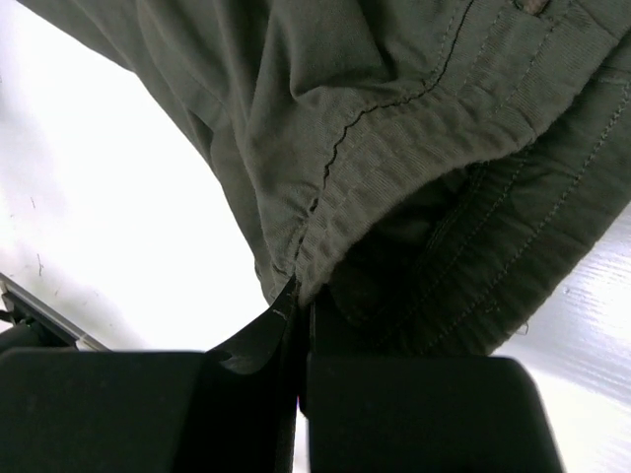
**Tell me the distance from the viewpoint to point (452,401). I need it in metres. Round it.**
0.03 m

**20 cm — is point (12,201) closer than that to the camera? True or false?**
false

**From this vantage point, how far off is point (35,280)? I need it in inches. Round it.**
20 in

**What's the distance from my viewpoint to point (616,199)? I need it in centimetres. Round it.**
12 cm

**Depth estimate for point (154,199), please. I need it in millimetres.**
289 mm

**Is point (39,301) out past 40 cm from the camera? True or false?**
true

